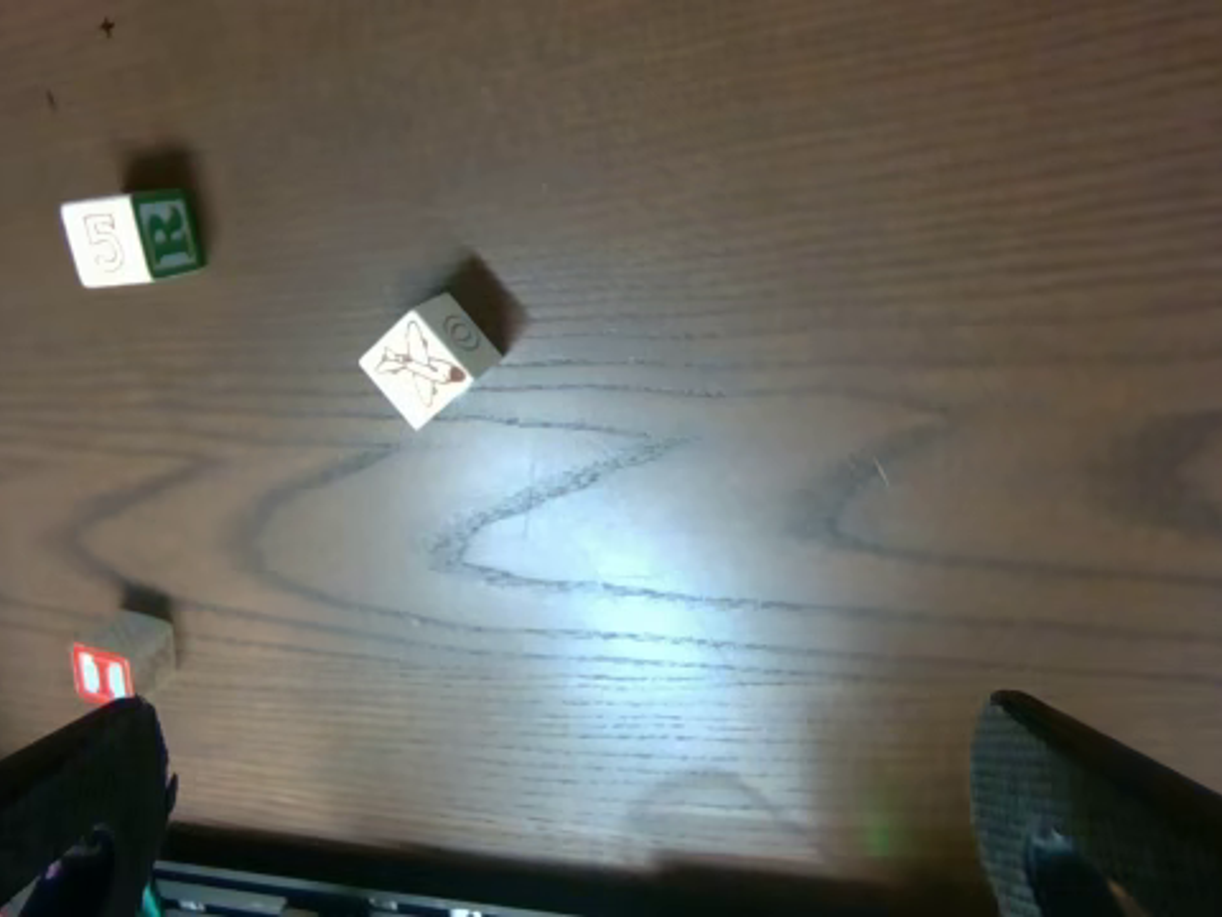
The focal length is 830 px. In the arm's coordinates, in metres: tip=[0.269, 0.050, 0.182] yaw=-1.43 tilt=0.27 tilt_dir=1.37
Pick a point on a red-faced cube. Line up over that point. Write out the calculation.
Red-faced cube: pixel (123, 658)
Spot straight below the gripper: (707, 369)
Error right in the image: about -0.239 m
Error up in the image: about -0.138 m
Image right, in the arm's axes = (cos(yaw), sin(yaw)) = (cos(-1.43), sin(-1.43)) = (0.140, -0.990)
Image up, in the arm's axes = (-sin(yaw), cos(yaw)) = (0.990, 0.140)
Move = error right * image right + error up * image up = -0.239 * (0.140, -0.990) + (-0.138) * (0.990, 0.140) = (-0.170, 0.217) m
New position = tip + move = (0.269, 0.050) + (-0.170, 0.217) = (0.099, 0.267) m
Distance to move = sqrt((-0.170)^2 + 0.217^2) = 0.276 m
Already lined up (within 0.02 m)? 0.276 >= 0.02, so no
